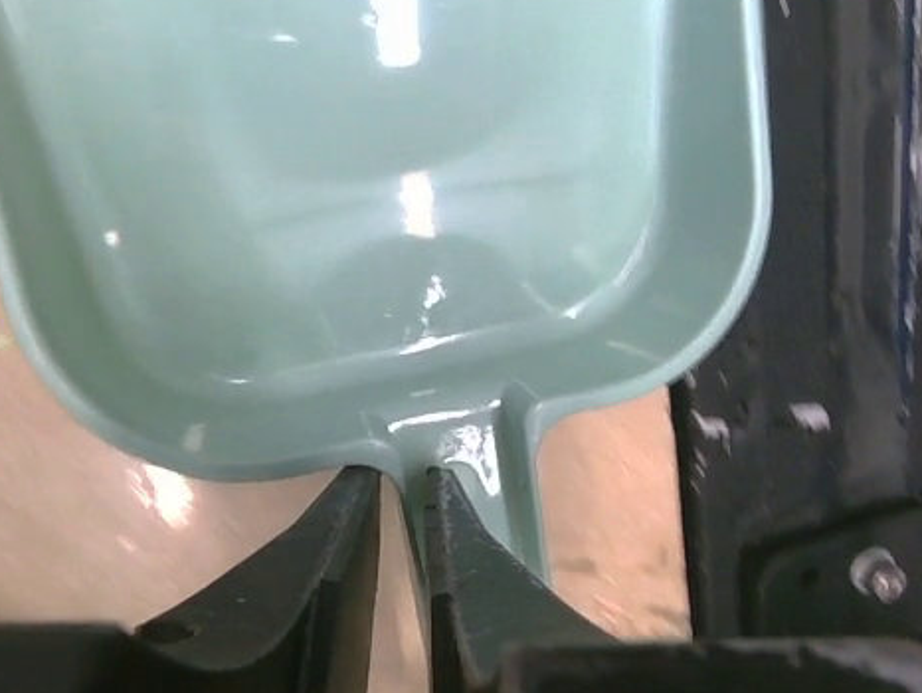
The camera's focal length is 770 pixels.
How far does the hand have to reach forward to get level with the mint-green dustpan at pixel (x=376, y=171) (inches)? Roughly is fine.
2
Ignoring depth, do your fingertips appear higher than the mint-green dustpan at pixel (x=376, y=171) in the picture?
No.
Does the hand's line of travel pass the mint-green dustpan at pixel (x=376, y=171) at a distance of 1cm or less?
No.
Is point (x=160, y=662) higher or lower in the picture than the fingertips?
Lower.
